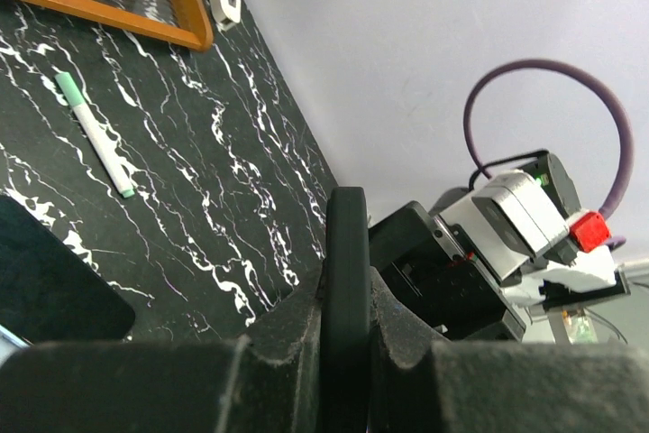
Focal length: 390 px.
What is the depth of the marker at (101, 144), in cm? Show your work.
True size ≈ 12.3 cm
Endpoints: (61, 73), (131, 196)
Size in the image = √((131 − 61)² + (196 − 73)²) = 142 px
Distance from the camera = focal length × true size / size in the image = 390 × 12.3 / 142 = 33.8 cm
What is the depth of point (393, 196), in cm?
82.1
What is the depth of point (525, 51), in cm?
62.2
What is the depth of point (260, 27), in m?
0.696
